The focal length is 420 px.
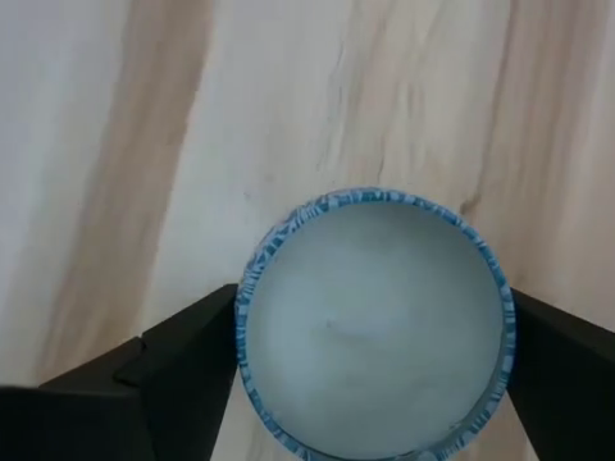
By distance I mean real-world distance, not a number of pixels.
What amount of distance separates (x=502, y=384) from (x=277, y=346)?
0.164 feet

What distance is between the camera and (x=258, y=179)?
0.128 metres

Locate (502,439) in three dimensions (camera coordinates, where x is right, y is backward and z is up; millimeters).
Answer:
(56, -115, -60)

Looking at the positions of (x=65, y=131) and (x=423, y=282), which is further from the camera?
(x=65, y=131)

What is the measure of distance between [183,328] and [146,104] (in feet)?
0.269

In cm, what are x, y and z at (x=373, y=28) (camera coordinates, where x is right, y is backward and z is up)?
(2.2, -13.7, 6.7)

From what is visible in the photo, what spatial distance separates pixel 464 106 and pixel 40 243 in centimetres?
13.6

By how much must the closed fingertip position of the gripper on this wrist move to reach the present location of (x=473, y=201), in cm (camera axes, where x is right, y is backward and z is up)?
(3.6, -1.9, 2.9)

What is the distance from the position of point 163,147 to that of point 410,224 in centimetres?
7.9

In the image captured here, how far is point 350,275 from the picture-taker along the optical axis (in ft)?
0.319

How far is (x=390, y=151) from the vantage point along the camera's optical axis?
0.130 metres

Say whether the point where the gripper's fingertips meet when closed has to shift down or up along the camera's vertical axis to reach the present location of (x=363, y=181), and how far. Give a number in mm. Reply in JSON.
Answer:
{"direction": "up", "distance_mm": 35}

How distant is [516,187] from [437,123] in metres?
0.032

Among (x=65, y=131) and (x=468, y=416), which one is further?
(x=65, y=131)

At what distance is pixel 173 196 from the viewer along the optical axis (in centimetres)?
12.6

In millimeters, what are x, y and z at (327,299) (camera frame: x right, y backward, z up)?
(5, -97, -16)

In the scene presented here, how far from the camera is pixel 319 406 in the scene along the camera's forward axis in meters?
0.093

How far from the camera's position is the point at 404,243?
0.096 m

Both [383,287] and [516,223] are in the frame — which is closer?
[383,287]

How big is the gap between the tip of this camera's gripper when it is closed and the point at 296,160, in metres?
0.050

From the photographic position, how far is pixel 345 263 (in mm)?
97

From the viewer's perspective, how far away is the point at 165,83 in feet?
0.435

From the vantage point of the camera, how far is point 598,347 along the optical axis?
6.7 centimetres

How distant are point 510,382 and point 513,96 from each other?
92mm

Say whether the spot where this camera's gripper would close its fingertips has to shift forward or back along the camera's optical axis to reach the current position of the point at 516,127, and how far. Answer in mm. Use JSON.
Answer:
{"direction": "forward", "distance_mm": 23}
